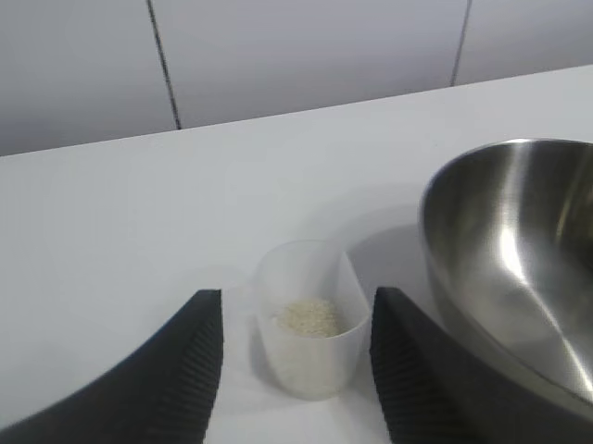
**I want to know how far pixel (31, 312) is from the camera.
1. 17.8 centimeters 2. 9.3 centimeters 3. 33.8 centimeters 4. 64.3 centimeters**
3. 33.8 centimeters

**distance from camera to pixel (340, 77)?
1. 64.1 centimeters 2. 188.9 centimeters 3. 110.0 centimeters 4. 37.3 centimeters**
1. 64.1 centimeters

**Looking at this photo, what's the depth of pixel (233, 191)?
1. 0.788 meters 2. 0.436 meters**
2. 0.436 meters

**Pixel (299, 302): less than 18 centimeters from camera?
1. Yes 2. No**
2. No

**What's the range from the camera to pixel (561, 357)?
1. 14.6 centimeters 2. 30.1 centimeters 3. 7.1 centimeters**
2. 30.1 centimeters

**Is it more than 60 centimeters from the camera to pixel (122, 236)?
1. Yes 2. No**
2. No

